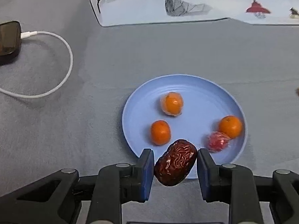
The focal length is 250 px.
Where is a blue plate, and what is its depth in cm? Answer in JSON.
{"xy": [201, 88], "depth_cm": 44.7}
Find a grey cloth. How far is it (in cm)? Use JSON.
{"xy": [16, 139], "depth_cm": 22.8}
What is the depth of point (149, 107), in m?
0.412
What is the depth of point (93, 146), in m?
0.345
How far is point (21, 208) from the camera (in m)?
0.061
